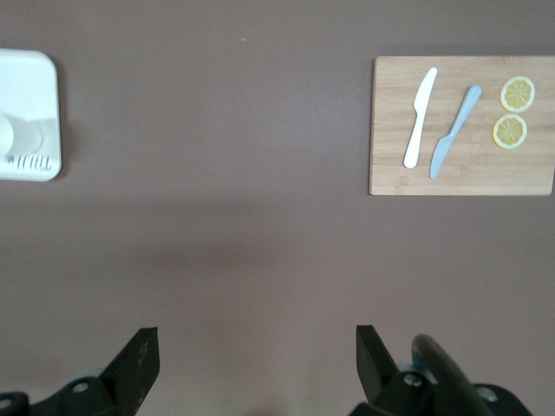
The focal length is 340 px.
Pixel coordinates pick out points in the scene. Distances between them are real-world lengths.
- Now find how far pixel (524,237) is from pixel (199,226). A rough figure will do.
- 62 cm
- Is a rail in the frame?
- No
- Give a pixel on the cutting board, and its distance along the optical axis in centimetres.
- (460,165), 60 cm
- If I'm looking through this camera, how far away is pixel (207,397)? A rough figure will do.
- 69 cm
